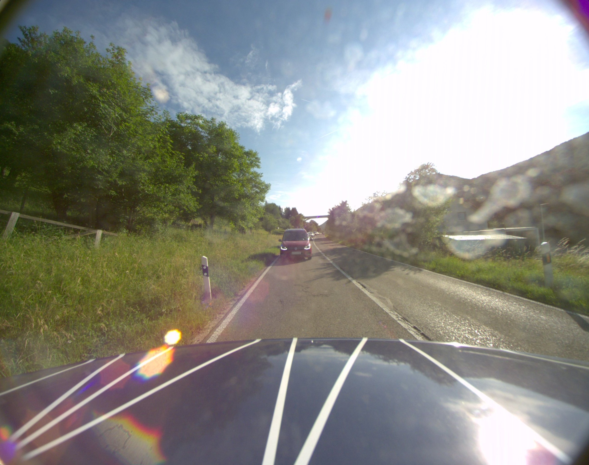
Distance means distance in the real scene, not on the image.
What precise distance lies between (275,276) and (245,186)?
13.9 m

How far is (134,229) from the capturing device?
30.3ft

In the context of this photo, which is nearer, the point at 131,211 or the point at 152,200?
the point at 152,200

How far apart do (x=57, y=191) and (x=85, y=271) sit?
417cm

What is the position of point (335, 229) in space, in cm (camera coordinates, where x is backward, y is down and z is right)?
(-4318, -108, 831)

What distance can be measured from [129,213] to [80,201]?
1.69 metres

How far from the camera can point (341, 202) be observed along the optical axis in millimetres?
48872

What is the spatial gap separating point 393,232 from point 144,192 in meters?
13.8

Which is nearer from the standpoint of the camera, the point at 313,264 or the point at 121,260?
the point at 121,260

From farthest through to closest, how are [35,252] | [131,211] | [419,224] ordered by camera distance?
[419,224]
[131,211]
[35,252]

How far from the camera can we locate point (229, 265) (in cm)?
842

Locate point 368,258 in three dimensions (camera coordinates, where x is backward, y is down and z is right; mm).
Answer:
(-11996, 1374, 4199)

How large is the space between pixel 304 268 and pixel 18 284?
789 centimetres

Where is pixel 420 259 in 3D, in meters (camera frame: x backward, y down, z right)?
(-9.38, 1.12, 5.66)

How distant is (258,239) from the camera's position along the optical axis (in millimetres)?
25009

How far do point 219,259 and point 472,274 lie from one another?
8894 mm

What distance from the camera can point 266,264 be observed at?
10.5 meters

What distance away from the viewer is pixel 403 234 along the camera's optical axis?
48.0 feet

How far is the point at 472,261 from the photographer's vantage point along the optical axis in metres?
8.42

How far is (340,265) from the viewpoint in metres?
9.94

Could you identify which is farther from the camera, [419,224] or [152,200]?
[419,224]

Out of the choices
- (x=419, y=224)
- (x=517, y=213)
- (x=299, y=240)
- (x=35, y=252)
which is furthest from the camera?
(x=517, y=213)

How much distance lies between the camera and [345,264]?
1018 centimetres
